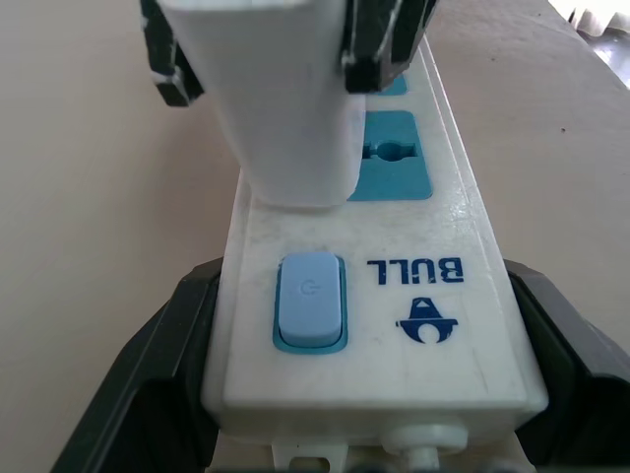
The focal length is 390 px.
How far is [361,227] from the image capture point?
85mm

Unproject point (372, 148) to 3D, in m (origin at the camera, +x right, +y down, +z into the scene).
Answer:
(0.014, -0.023, 0.099)

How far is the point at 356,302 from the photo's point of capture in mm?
74

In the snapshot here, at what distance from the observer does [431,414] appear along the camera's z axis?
2.55 inches

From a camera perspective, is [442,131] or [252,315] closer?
[252,315]

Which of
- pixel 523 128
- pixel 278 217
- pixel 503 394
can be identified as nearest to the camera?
pixel 503 394

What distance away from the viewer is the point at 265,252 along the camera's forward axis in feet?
0.27

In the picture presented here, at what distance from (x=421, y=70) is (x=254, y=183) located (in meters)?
0.07

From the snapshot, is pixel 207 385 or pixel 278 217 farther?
pixel 278 217

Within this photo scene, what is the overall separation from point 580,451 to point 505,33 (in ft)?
0.69

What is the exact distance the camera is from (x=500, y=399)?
0.06 m

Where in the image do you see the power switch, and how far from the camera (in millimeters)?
[310,301], 71 millimeters

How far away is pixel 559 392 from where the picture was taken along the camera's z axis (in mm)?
63

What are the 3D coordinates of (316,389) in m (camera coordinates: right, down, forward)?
(0.000, 0.025, 0.065)

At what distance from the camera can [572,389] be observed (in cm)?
6.0

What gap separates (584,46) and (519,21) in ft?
0.13

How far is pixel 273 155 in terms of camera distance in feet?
0.24

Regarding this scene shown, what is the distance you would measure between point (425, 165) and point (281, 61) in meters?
0.05
